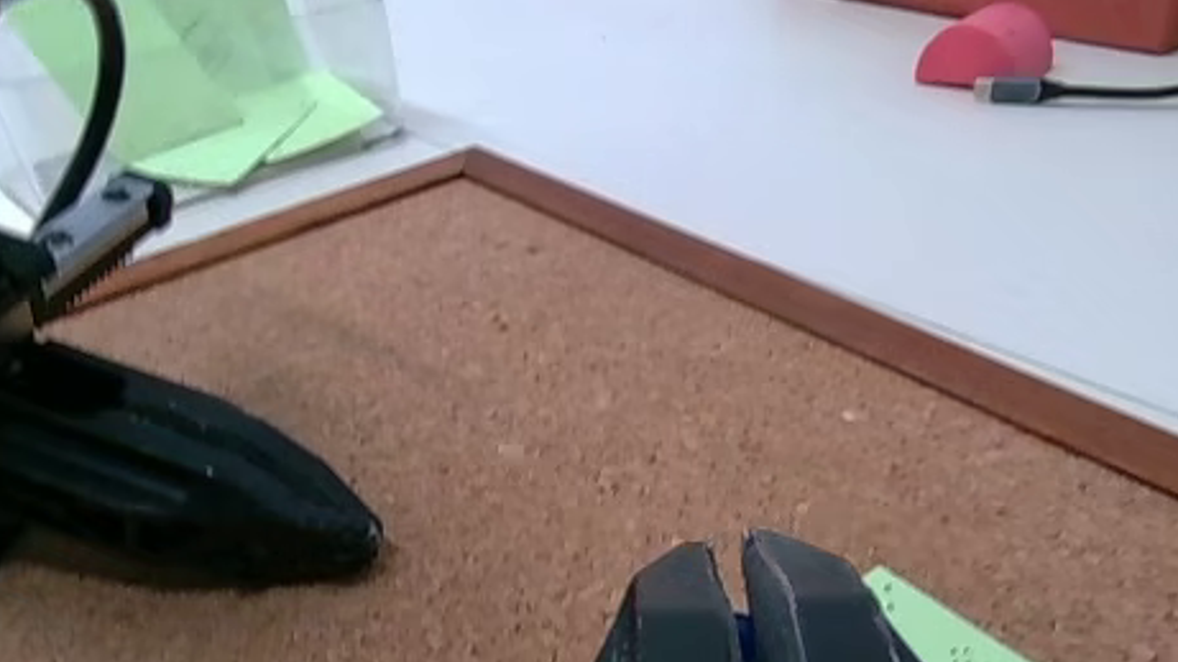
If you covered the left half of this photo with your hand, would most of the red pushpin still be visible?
Yes
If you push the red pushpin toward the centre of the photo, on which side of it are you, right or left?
Right
